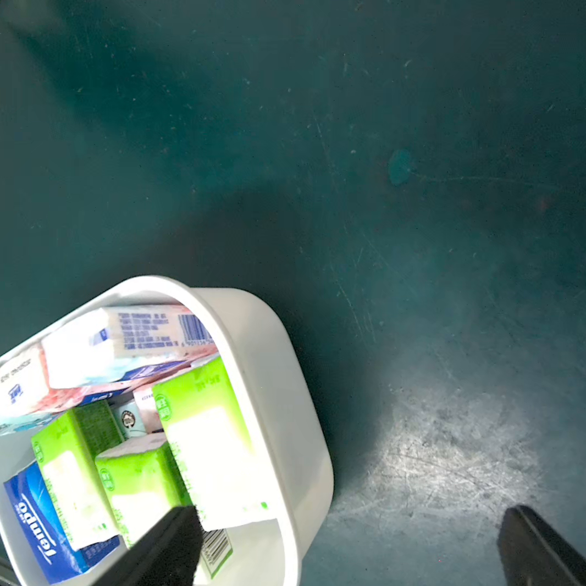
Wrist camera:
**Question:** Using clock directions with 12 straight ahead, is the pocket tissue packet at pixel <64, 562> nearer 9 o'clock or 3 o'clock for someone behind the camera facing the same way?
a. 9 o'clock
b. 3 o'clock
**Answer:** a

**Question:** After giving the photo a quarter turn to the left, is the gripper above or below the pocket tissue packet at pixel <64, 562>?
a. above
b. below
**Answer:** a

